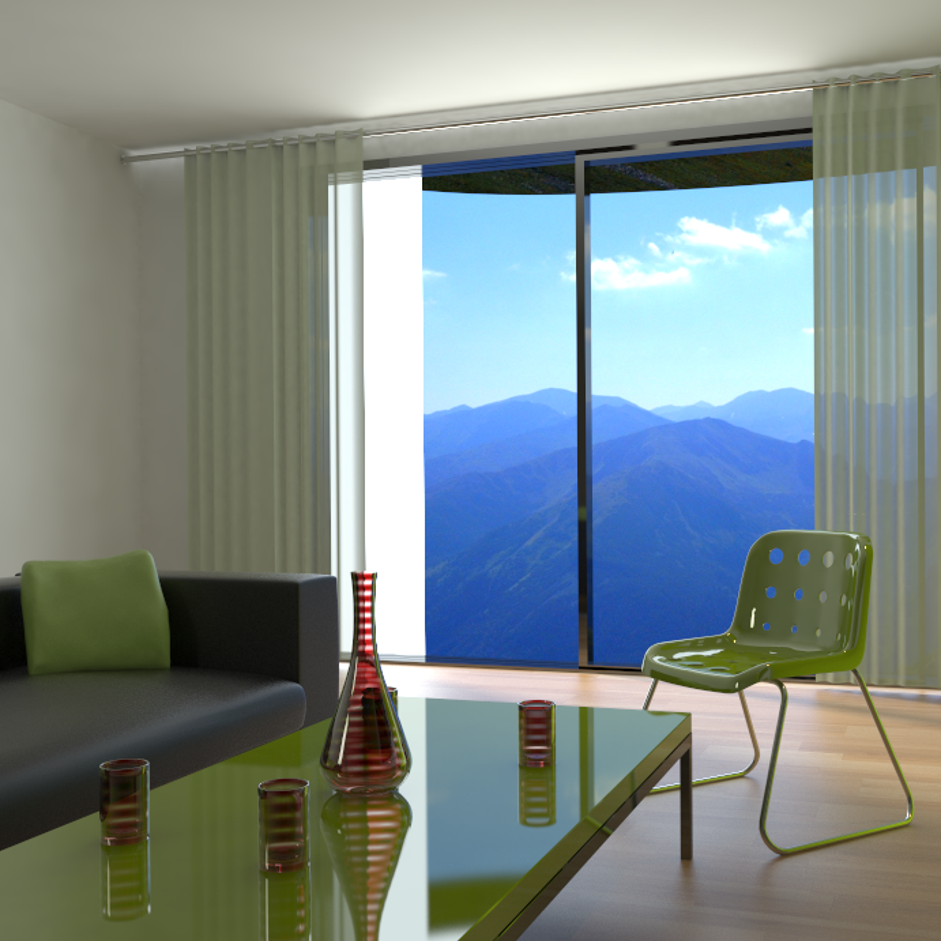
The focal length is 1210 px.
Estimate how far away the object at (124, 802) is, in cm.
191.3
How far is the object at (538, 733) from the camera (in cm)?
240.1
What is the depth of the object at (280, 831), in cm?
177.9
